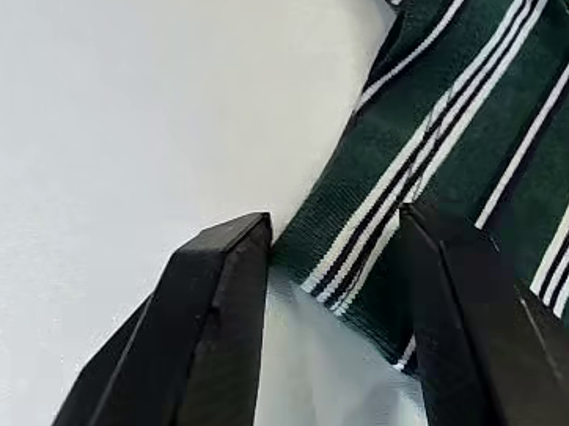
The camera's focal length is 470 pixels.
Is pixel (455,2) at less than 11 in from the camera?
Yes.
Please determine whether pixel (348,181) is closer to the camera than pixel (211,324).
No.
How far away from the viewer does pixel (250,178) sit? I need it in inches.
About 4.6 in.
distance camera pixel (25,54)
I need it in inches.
About 4.5 in.
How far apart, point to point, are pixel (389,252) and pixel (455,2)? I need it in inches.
About 2.9 in.
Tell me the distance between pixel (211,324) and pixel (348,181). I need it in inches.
About 2.0 in.
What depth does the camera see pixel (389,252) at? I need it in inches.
About 4.0 in.
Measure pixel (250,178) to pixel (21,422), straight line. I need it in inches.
About 2.7 in.
